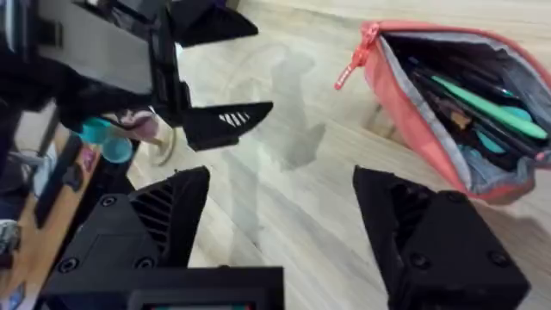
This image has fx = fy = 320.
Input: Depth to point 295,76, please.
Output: 50.6 centimeters
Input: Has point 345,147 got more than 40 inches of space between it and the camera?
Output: no
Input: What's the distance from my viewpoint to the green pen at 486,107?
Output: 28.2 centimeters
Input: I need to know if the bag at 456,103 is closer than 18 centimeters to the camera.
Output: no
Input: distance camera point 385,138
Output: 38.5 centimeters
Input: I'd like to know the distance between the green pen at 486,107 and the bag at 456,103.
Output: 2.5 centimeters
